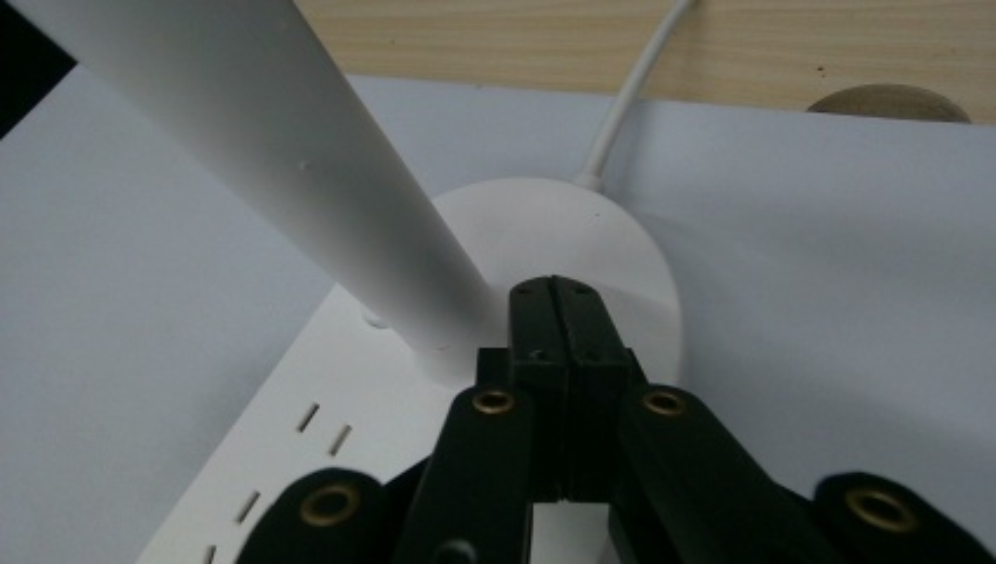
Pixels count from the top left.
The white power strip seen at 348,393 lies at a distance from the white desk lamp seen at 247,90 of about 9 cm.
